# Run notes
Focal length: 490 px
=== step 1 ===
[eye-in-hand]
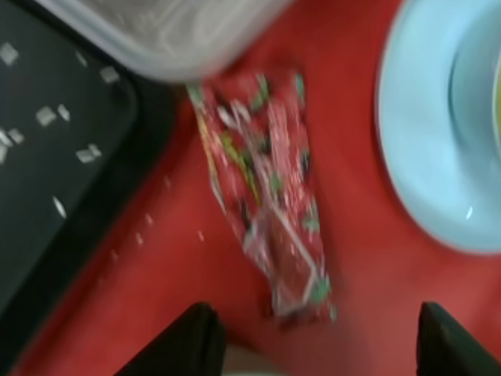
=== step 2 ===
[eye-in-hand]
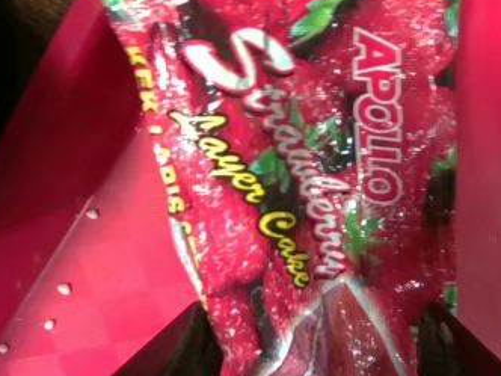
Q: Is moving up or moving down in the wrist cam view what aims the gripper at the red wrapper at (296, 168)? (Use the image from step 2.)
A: up
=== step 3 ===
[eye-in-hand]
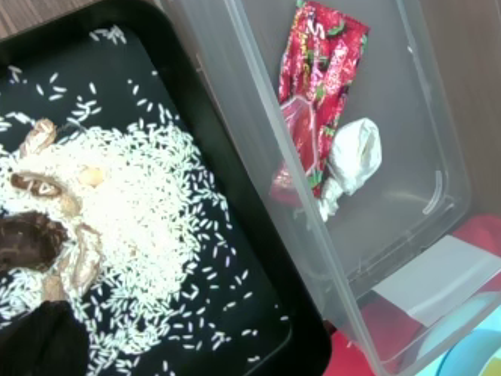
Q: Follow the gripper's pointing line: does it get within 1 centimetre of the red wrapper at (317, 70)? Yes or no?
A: no
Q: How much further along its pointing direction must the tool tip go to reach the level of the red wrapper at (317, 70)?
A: 25.7 centimetres
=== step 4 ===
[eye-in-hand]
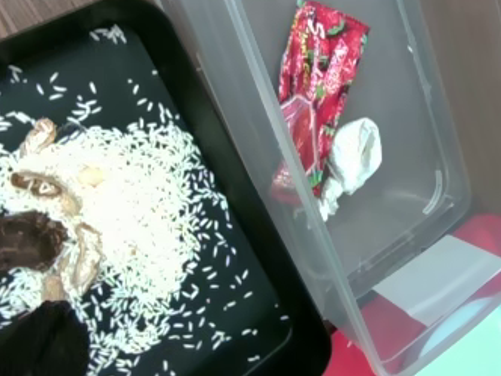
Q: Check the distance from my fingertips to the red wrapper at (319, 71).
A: 25.1 centimetres
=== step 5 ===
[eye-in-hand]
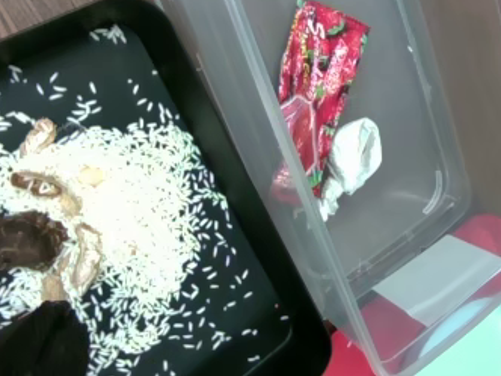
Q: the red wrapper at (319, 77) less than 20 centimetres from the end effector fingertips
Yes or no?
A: no
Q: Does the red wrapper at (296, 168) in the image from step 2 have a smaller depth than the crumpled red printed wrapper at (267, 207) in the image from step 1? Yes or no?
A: yes
